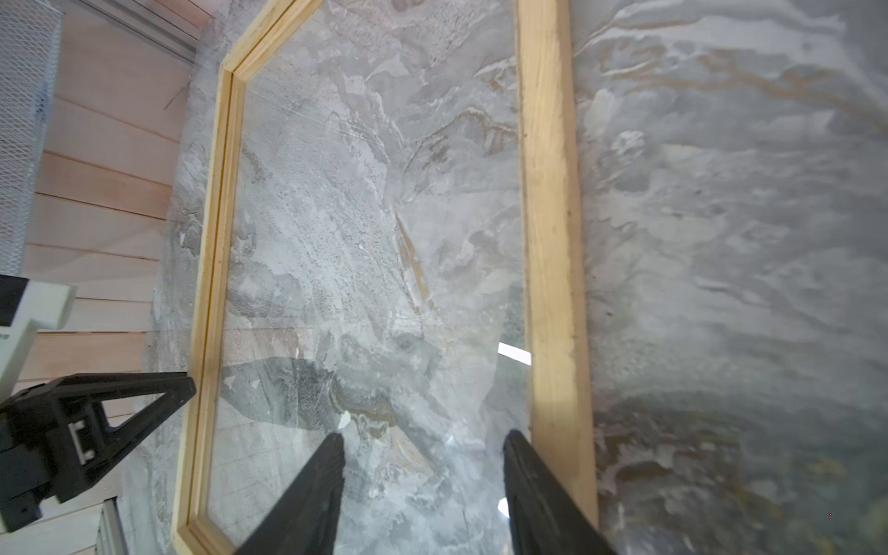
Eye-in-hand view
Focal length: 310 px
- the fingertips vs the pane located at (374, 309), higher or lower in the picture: lower
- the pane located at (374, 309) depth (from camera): 6.8 inches
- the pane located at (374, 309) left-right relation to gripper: left
